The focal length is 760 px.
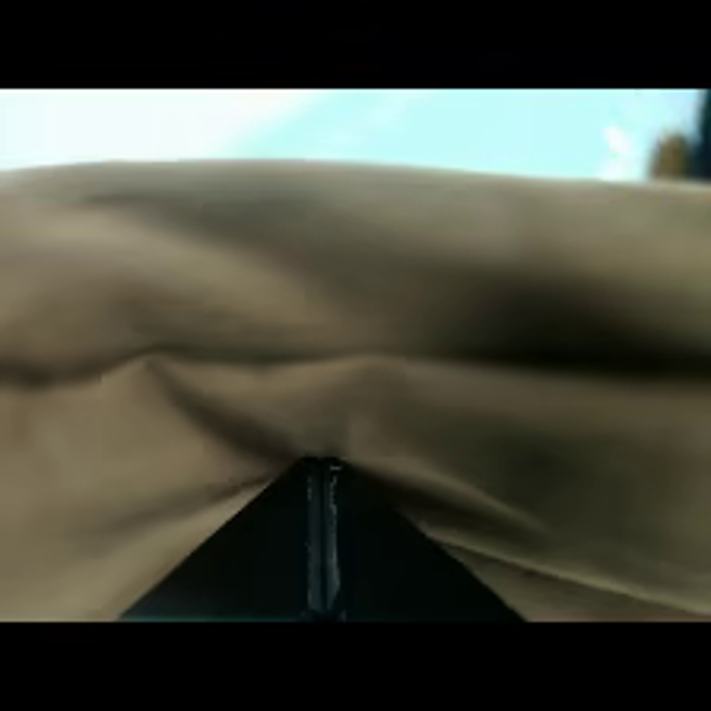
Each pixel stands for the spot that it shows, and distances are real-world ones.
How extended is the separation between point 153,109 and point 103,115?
0.015 m

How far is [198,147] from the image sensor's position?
224mm

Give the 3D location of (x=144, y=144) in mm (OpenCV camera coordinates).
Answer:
(-53, -63, 214)

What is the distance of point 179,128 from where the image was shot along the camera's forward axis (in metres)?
0.220

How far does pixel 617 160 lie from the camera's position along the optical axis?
1.125ft

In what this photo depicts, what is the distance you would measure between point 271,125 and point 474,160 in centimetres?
9.0

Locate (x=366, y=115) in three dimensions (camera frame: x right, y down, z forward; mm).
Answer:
(12, -86, 259)

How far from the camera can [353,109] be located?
0.256 meters

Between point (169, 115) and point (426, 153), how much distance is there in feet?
0.326

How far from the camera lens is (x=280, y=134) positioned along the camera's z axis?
0.788ft

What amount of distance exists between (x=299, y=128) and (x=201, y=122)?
0.114 ft

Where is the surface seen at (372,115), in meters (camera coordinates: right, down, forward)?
(0.014, -0.086, 0.260)

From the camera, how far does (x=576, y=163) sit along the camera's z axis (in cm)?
32.6

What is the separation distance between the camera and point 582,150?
0.328 metres

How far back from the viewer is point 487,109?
293 mm

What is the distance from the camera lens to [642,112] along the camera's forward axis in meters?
0.357
